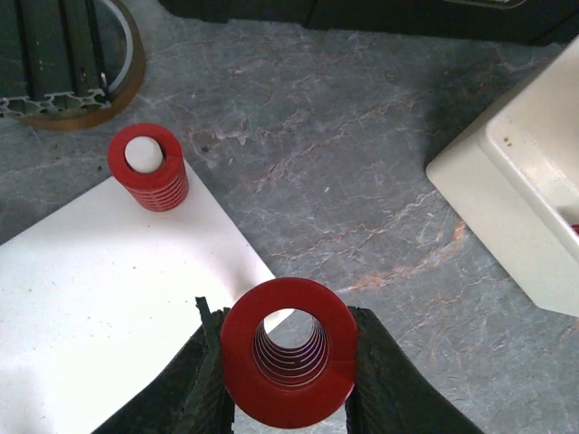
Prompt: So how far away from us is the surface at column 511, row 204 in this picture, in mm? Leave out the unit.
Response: 194

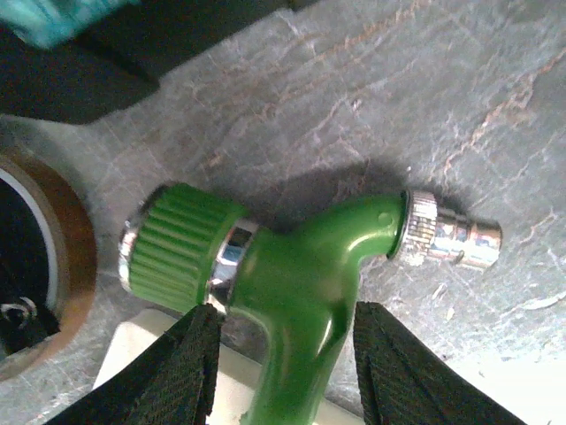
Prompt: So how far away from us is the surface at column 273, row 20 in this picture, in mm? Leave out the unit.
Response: 123

